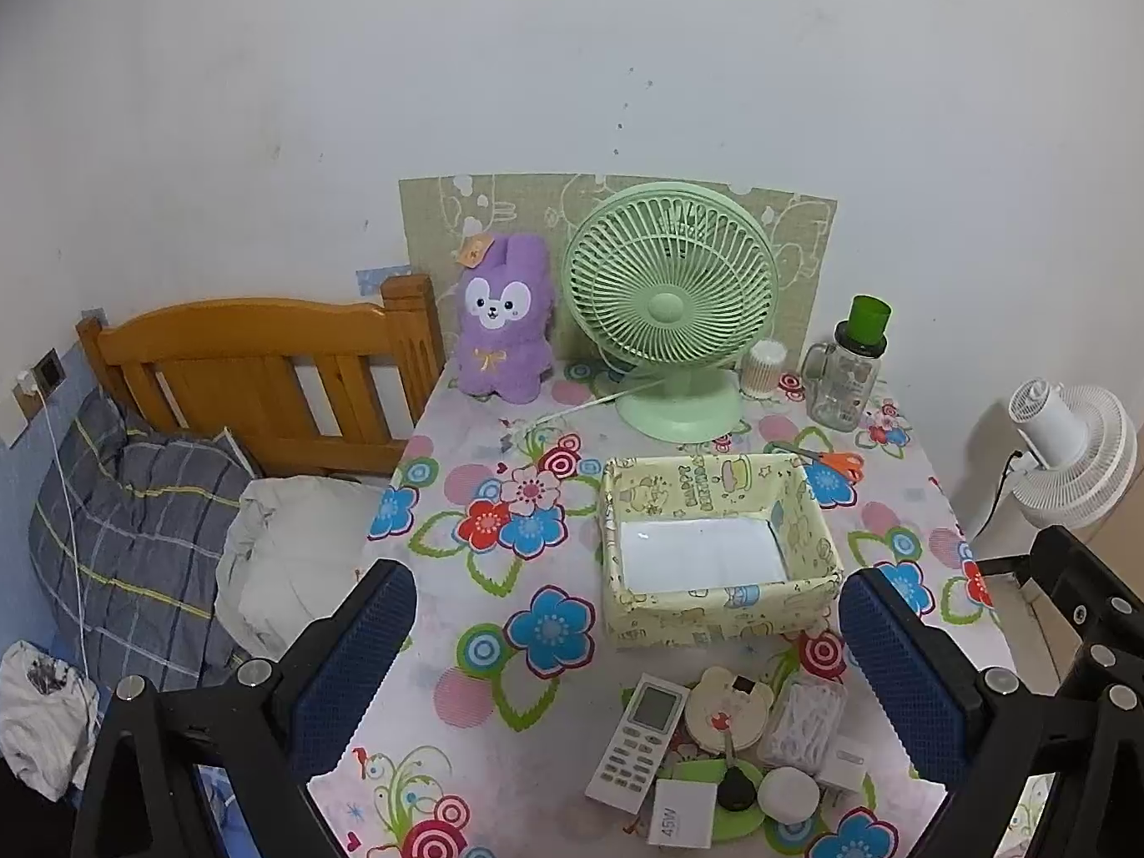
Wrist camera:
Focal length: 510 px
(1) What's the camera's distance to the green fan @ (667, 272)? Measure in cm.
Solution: Approx. 45.8 centimetres
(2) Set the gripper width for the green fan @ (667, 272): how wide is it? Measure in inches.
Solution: Approx. 8.4 inches
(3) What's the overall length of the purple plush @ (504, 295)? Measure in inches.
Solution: Approx. 8.7 inches
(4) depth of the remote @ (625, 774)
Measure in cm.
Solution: Approx. 32.9 centimetres
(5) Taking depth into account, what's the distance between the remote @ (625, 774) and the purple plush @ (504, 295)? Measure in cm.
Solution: Approx. 55.2 centimetres
